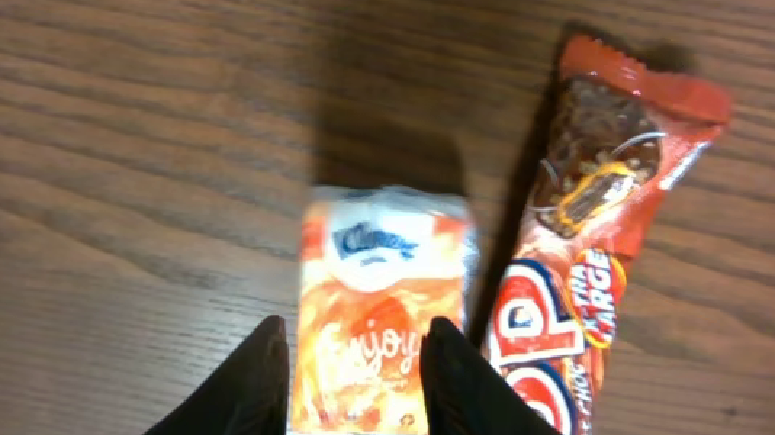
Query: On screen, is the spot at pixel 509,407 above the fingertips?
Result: no
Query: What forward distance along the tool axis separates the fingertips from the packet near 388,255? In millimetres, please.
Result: 42 millimeters
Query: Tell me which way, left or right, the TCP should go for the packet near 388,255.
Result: right
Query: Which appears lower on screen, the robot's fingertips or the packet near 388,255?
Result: the robot's fingertips
